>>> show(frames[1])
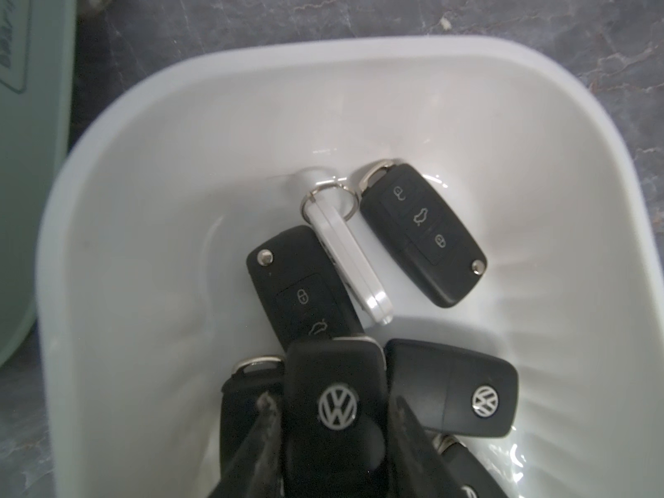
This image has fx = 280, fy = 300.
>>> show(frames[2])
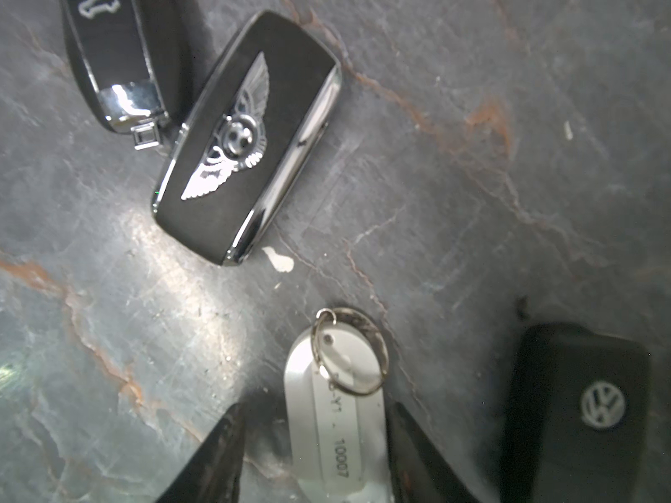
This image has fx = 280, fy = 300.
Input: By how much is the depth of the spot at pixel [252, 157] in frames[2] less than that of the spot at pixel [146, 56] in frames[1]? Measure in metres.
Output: 0.058 m.
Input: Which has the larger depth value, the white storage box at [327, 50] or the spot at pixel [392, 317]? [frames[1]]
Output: The spot at pixel [392, 317].
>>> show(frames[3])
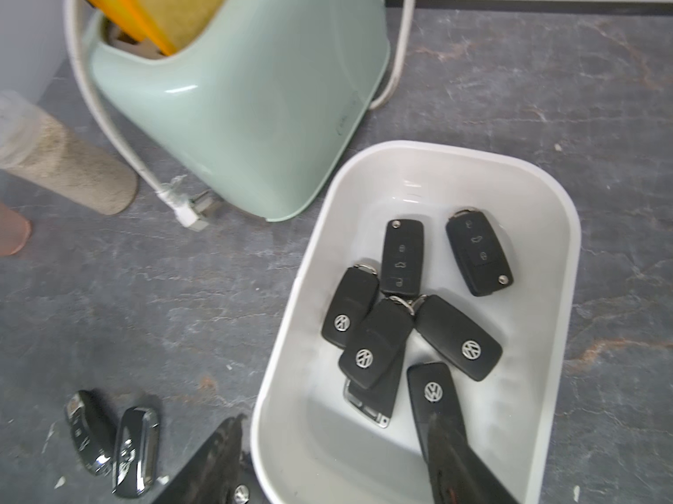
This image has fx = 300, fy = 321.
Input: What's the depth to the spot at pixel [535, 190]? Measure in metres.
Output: About 0.205 m.
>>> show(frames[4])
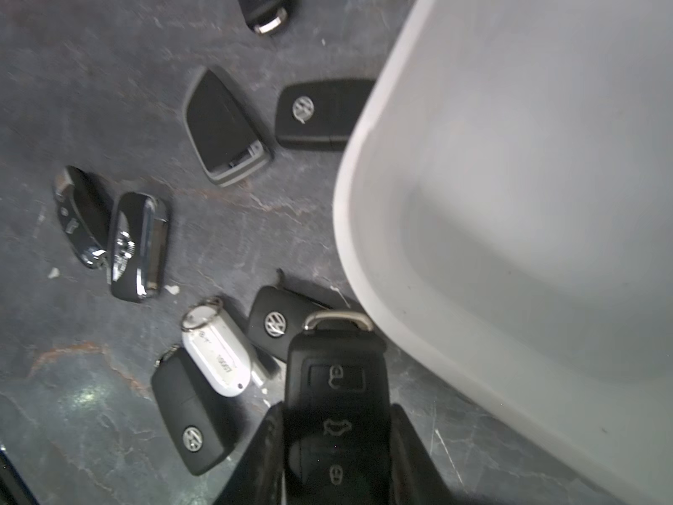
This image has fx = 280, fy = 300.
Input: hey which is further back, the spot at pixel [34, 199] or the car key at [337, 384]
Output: The spot at pixel [34, 199].
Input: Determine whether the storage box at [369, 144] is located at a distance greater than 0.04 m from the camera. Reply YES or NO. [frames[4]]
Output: YES.
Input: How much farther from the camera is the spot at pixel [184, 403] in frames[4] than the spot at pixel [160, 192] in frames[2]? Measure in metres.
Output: 0.085 m.
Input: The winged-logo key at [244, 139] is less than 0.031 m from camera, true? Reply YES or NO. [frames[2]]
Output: NO.
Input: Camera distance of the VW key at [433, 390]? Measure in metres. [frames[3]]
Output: About 0.217 m.
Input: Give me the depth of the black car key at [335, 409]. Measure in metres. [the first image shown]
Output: About 0.083 m.
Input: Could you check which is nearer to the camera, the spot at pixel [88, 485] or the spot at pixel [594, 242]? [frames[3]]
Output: The spot at pixel [594, 242].
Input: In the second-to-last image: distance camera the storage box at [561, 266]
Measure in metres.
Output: About 0.182 m.
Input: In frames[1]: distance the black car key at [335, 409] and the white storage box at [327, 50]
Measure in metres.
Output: About 0.096 m.
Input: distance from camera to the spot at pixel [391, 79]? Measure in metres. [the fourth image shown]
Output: About 0.092 m.
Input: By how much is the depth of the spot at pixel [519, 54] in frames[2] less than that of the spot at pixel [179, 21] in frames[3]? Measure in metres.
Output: 0.057 m.
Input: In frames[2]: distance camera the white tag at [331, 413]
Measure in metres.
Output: About 0.085 m.
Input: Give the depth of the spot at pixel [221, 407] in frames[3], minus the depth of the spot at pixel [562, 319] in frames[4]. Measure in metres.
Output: 0.140 m.
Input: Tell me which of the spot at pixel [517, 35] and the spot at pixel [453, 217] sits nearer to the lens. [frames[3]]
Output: The spot at pixel [453, 217].
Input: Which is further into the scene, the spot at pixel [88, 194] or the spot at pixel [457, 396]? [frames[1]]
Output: The spot at pixel [457, 396].
